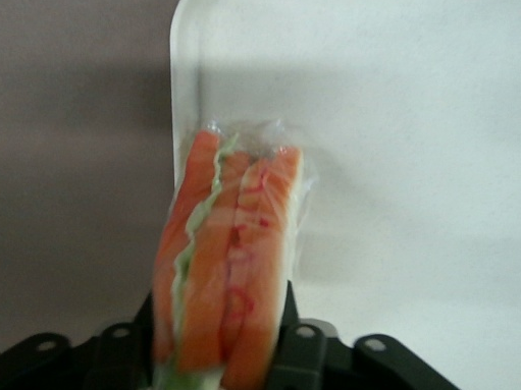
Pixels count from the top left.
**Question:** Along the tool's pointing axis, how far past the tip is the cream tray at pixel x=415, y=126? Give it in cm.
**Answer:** approx. 2.6 cm

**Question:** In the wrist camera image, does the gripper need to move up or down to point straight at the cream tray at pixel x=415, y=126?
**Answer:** up

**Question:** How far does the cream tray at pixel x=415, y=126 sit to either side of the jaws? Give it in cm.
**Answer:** 8.5 cm to the right

